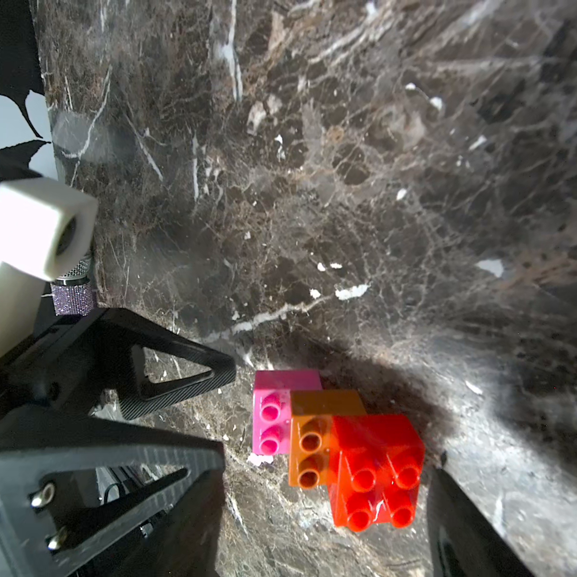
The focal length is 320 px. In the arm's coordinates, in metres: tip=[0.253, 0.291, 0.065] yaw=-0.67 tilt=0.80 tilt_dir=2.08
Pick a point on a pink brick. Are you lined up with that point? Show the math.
Pink brick: pixel (276, 383)
Where the gripper would land, going straight down: (379, 437)
Gap right in the picture ≈ -0.054 m
Gap up in the picture ≈ 0.003 m
Picture right, in the arm's axes = (cos(yaw), sin(yaw)) = (cos(-0.67), sin(-0.67)) = (0.784, -0.621)
Picture up, in the arm's axes = (-sin(yaw), cos(yaw)) = (0.621, 0.784)
Move = gap right × picture right + gap up × picture up = -0.054 × (0.784, -0.621) + 0.003 × (0.621, 0.784) = (-0.040, 0.036) m
New position = tip + move = (0.253, 0.291) + (-0.040, 0.036) = (0.213, 0.327) m
Distance to move = √((-0.040)² + 0.036²) = 0.054 m
Lined up (within 0.02 m)? 0.054 ≥ 0.02, so no
